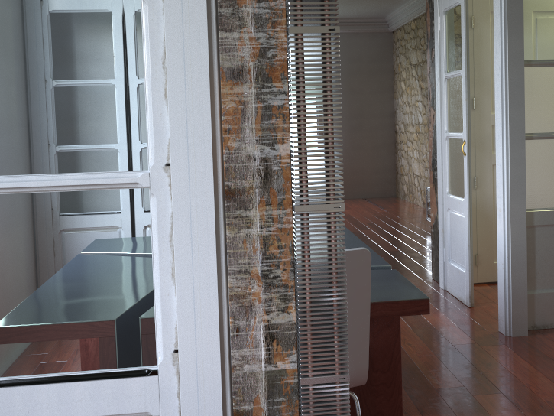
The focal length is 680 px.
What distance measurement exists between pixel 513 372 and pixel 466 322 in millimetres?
860

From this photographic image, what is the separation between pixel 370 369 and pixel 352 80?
8.84 m

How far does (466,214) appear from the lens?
4521 millimetres

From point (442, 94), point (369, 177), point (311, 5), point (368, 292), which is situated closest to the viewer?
point (311, 5)

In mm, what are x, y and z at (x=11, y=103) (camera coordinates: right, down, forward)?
(-582, -230, 1511)

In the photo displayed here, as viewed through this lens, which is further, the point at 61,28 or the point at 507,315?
the point at 507,315

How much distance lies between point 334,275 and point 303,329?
145mm

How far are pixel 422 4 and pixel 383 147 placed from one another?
9.42ft

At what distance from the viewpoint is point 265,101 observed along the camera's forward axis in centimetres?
151

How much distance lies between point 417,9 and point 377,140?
262 centimetres

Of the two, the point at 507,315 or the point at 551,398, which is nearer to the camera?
the point at 551,398

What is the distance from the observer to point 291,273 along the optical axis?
156cm

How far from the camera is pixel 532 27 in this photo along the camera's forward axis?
12.6 ft

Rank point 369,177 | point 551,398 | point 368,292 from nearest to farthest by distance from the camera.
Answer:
point 368,292 → point 551,398 → point 369,177

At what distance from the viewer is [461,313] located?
4.47 metres

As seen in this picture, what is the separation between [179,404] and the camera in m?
1.60

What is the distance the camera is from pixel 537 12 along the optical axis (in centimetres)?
383

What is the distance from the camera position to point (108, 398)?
1589mm

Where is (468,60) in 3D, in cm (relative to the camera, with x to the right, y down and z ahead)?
(127, -98, 439)

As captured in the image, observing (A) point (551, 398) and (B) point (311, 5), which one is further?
(A) point (551, 398)

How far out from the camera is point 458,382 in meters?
3.31

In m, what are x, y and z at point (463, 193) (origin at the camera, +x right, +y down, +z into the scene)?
(1.29, -0.10, 4.60)

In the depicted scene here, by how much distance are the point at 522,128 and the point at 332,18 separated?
265cm
